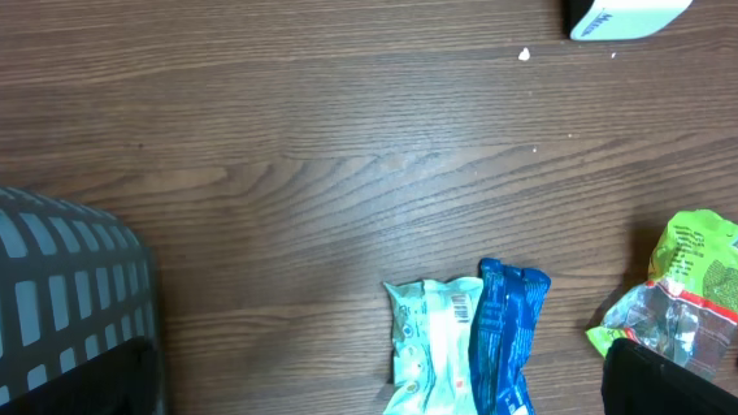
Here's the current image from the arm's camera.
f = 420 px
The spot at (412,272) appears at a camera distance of 37.8 centimeters.
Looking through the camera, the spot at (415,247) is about 37.9 centimeters away.
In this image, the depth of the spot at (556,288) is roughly 39.0 centimeters.
